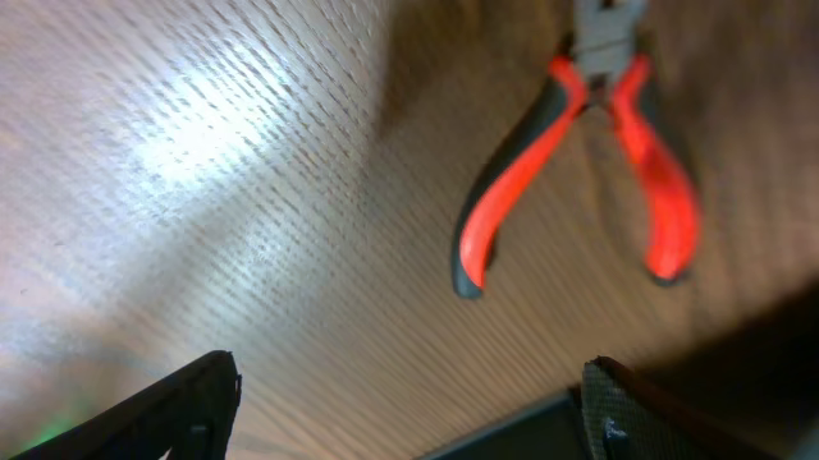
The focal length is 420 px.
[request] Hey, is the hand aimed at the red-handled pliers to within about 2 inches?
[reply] No
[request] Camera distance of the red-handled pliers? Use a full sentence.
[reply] From the lens, the red-handled pliers is about 4.3 inches away.
